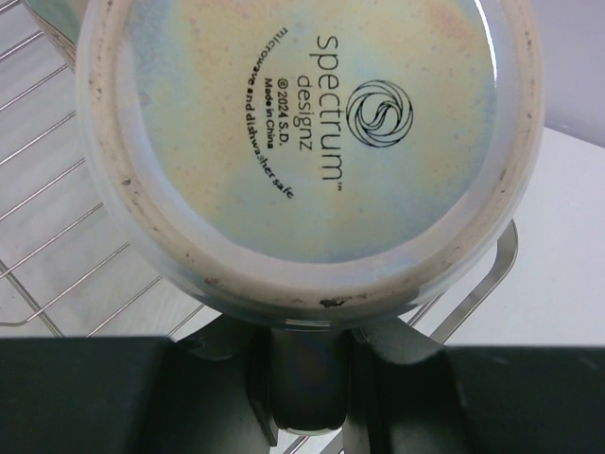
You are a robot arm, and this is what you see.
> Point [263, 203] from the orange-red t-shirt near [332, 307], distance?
no orange-red t-shirt visible
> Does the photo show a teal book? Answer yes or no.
no
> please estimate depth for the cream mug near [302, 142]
0.071 m
